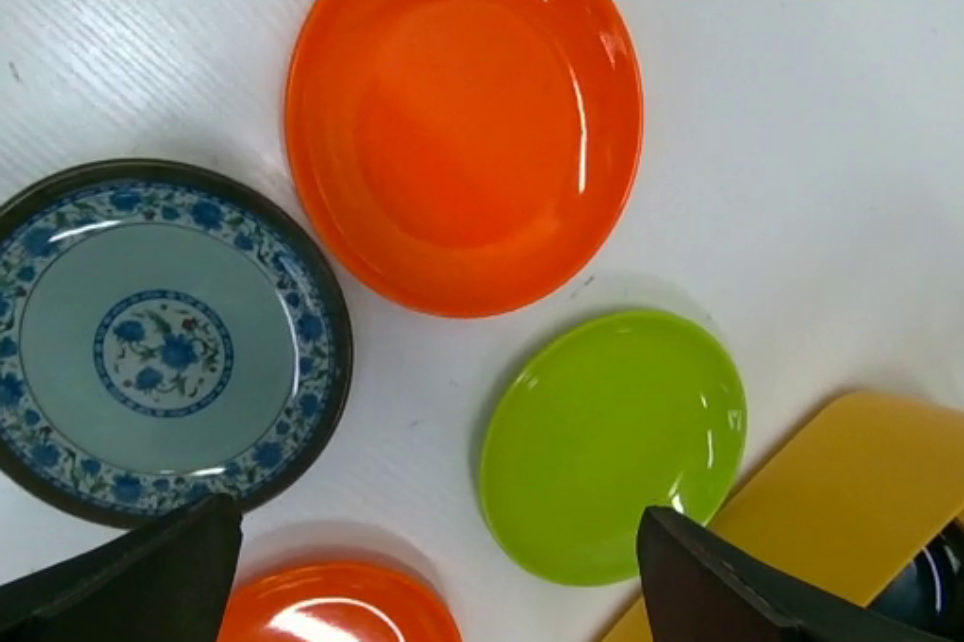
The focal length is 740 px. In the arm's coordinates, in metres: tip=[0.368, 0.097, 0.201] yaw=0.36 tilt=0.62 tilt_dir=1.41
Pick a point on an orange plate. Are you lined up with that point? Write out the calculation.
Orange plate: at (466, 108)
Spot straight below the gripper: (307, 325)
Gap right in the picture ≈ 0.071 m
Gap up in the picture ≈ 0.086 m
Picture right, in the arm's axes = (cos(yaw), sin(yaw)) = (cos(0.36), sin(0.36)) = (0.936, 0.352)
Picture up, in the arm's axes = (-sin(yaw), cos(yaw)) = (-0.352, 0.936)
Move = gap right × picture right + gap up × picture up = 0.071 × (0.936, 0.352) + 0.086 × (-0.352, 0.936) = (0.036, 0.105) m
New position = tip + move = (0.368, 0.097) + (0.036, 0.105) = (0.404, 0.202) m
Distance to move = √(0.036² + 0.105²) = 0.111 m
Lined up (within 0.02 m)? 0.111 ≥ 0.02, so no
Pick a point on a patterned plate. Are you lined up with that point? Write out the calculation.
Patterned plate: at (148, 325)
Spot straight below the gripper: (307, 325)
Gap right in the picture ≈ -0.062 m
Gap up in the picture ≈ 0.003 m
Picture right, in the arm's axes = (cos(yaw), sin(yaw)) = (cos(0.36), sin(0.36)) = (0.936, 0.352)
Picture up, in the arm's axes = (-sin(yaw), cos(yaw)) = (-0.352, 0.936)
Move = gap right × picture right + gap up × picture up = -0.062 × (0.936, 0.352) + 0.003 × (-0.352, 0.936) = (-0.059, -0.019) m
New position = tip + move = (0.368, 0.097) + (-0.059, -0.019) = (0.309, 0.078) m
Distance to move = √((-0.059)² + (-0.019)²) = 0.062 m
Lined up (within 0.02 m)? 0.062 ≥ 0.02, so no
